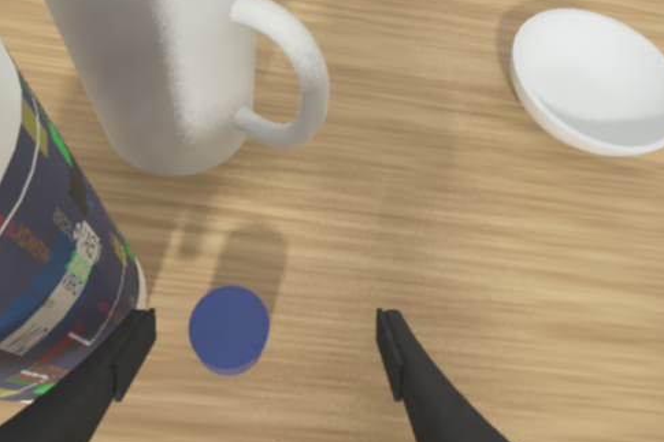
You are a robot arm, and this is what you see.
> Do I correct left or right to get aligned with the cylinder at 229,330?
left
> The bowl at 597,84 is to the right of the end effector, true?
yep
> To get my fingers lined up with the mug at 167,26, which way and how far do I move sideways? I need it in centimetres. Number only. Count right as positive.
-2.7
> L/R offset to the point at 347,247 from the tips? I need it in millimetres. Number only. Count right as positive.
32
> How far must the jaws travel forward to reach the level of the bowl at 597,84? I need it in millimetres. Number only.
124
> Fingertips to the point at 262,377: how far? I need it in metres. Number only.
0.037
